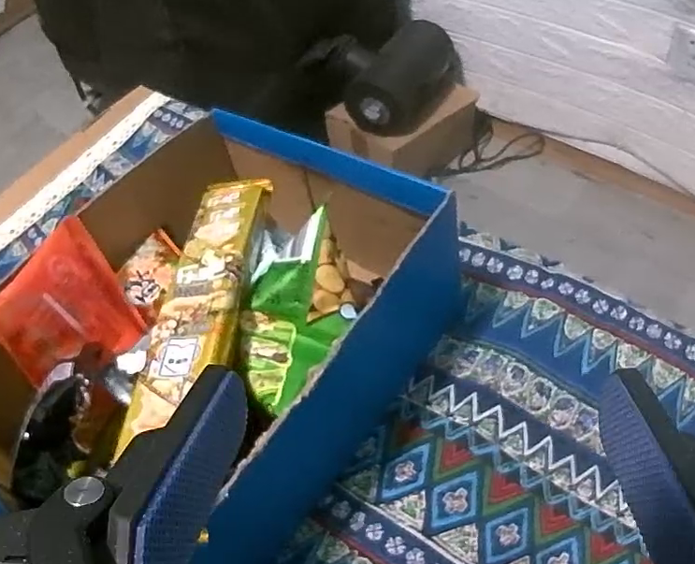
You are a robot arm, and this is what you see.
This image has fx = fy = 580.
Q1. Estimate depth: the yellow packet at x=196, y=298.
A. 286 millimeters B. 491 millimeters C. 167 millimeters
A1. A.

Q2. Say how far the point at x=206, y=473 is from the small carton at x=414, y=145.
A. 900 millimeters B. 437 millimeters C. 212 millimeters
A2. A.

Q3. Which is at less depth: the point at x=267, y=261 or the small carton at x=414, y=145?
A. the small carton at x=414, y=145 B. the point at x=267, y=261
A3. B.

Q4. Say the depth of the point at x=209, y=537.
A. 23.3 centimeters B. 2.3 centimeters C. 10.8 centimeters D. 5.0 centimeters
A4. A.

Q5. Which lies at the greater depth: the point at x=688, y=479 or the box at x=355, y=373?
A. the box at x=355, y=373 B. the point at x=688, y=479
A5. A.

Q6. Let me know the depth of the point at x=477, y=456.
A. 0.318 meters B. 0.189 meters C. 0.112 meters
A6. A.

